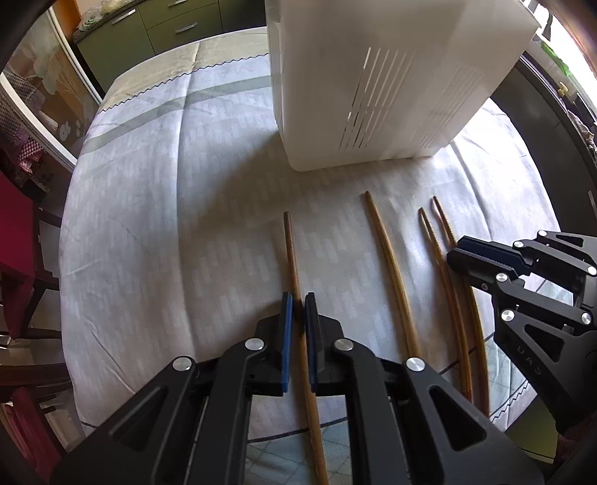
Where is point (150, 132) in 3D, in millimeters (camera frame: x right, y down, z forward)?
(-136, -104, 163)

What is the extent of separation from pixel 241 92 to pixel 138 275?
0.179m

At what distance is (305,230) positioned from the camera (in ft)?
0.463

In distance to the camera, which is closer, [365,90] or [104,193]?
[365,90]

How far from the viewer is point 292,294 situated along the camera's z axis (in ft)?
0.427

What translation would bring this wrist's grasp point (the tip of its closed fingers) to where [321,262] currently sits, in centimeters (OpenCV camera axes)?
(1.5, -2.4, 0.6)

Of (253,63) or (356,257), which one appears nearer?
(356,257)

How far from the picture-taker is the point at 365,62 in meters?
0.068

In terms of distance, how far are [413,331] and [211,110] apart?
23.4 cm

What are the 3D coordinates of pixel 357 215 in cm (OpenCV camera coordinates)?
(3.9, -1.9, 14.5)

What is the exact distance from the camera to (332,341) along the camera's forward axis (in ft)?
0.269

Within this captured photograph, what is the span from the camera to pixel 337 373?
69 millimetres

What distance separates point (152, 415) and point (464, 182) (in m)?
0.248

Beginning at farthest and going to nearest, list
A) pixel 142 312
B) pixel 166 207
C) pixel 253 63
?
pixel 253 63
pixel 166 207
pixel 142 312

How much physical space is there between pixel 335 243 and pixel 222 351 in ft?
0.311

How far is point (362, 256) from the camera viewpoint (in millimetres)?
138

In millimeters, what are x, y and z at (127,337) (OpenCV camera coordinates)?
(-116, 64, 117)

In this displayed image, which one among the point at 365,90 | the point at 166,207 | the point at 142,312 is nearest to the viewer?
the point at 365,90

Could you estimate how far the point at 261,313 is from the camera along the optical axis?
0.127 metres

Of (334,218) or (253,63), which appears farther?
(253,63)

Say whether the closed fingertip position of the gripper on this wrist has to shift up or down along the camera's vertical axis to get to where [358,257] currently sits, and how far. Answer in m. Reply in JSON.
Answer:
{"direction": "up", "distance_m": 0.027}

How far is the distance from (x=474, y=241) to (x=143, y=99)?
34.5cm

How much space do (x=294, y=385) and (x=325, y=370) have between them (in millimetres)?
61

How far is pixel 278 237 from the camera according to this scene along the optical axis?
0.457 feet

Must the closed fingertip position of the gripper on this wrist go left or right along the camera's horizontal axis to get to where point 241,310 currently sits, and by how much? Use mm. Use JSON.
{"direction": "left", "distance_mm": 31}

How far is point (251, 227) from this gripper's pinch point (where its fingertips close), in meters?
0.054

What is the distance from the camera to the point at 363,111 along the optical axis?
10.0cm
